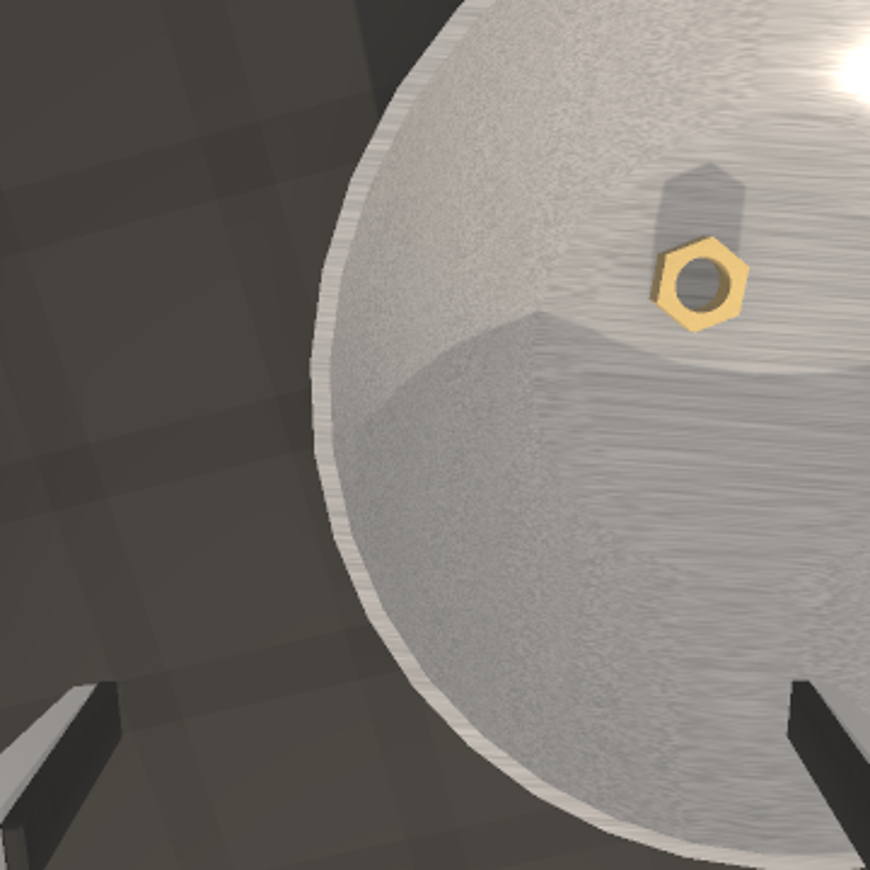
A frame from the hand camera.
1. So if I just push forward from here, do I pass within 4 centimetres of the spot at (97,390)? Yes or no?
No.
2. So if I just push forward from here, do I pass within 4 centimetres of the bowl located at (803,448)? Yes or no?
No.
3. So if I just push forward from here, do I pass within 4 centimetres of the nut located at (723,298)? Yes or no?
No.
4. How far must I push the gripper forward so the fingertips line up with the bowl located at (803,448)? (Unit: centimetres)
Approx. 8.5 centimetres.
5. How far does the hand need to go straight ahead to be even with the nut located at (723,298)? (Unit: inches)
Approx. 3.1 inches.
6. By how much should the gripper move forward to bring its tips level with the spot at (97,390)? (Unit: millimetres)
Approx. 91 millimetres.
